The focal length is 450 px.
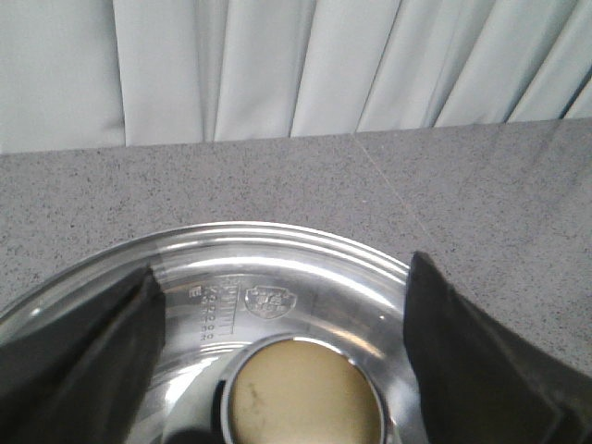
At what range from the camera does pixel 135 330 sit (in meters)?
0.092

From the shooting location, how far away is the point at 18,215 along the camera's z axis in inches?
15.31

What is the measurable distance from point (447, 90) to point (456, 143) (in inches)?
2.84

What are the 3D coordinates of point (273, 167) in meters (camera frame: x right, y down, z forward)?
(-0.026, -0.037, 0.501)

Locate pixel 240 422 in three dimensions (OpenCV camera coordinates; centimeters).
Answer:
(-1.3, 5.1, 10.6)

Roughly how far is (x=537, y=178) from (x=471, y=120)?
0.127 metres

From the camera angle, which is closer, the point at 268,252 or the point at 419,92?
the point at 268,252

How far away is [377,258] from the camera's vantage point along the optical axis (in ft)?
0.753

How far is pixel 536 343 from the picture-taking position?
38.3cm

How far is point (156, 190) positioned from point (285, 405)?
0.361m

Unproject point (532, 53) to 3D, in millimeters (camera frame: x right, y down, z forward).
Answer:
(311, -196, 604)

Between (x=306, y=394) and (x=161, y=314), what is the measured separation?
4.1 cm

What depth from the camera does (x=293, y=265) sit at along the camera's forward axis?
0.744ft

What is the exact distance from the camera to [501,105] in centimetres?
65.9

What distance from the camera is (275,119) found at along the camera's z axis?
53.8cm

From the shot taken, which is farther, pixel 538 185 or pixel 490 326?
pixel 538 185

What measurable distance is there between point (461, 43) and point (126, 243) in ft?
1.590

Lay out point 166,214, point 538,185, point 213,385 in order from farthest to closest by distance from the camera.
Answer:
1. point 538,185
2. point 166,214
3. point 213,385

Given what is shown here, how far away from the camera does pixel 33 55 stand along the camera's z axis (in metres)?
0.385

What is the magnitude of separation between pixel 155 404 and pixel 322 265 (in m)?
0.104

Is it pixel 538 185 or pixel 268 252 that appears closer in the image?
pixel 268 252

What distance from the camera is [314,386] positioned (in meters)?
0.115

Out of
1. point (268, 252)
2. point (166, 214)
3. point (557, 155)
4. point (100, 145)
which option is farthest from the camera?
point (557, 155)
